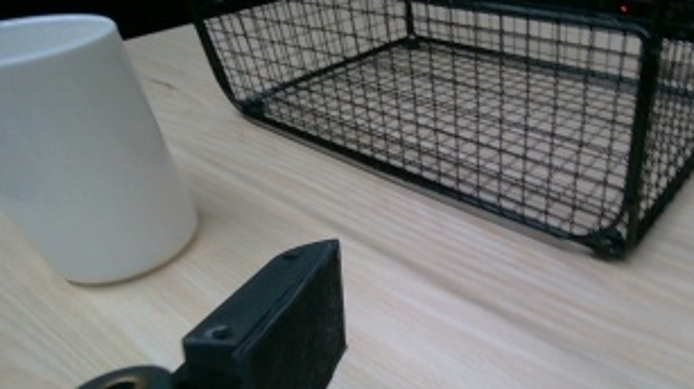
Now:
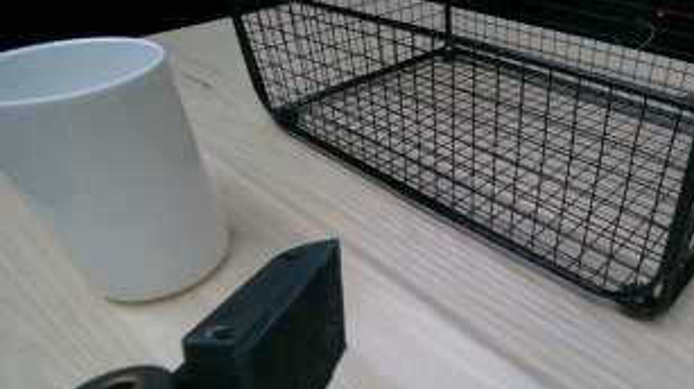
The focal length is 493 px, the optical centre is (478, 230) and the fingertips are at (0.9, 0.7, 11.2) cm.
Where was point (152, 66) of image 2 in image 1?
[101, 36]
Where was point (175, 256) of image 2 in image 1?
[140, 234]
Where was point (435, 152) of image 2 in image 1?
[401, 128]
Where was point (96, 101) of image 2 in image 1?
[39, 68]
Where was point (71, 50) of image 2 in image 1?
[11, 31]
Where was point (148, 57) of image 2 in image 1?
[95, 29]
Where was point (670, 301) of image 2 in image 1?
[636, 240]
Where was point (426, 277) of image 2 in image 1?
[397, 239]
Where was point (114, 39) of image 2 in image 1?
[57, 18]
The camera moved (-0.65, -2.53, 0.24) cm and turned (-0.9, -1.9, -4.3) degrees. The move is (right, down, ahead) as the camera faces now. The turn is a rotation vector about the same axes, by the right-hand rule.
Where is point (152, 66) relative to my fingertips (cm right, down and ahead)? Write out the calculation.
Match in image 1: (101, 36)
Lens distortion: small
Without the rotation = (101, 36) rotated by (0.9, 1.9, 4.3) degrees = (139, 5)
Parallax in y = 5 - 66 = -61 px
Pixels from centre = 5 - 230 = -225 px
Depth = (focal length * move down - pixels from centre * move ahead) / parallax = (493 * (-2.53) - (-225) * 0.24) / (-61) = (-1247.29 - (-54)) / (-61) = -1193.29 / (-61) = 19.6 cm
Right of the camera: about -13.1 cm
Down from the camera: about -6.6 cm
Offset = (right, down, depth) - fingertips = (-13.1, -6.6, 19.6) - (0.9, 0.7, 11.2) = (-14.0, -7.3, 8.4) cm
Is that point where the fingertips would close? no
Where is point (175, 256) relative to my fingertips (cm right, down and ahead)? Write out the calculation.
Match in image 1: (140, 234)
Lens distortion: small
Without the rotation = (140, 234) rotated by (0.9, 1.9, 4.3) degrees = (164, 202)
Parallax in y = 202 - 256 = -54 px
Pixels from centre = 202 - 230 = -28 px
Depth = (focal length * move down - pixels from centre * move ahead) / parallax = (493 * (-2.53) - (-28) * 0.24) / (-54) = (-1247.29 - (-6.72)) / (-54) = -1240.57 / (-54) = 23.0 cm
Right of the camera: about -14.3 cm
Down from the camera: about 1.2 cm
Offset = (right, down, depth) - fingertips = (-14.3, 1.2, 23.0) - (0.9, 0.7, 11.2) = (-15.2, 0.5, 11.8) cm
Is that point where the fingertips would close? no
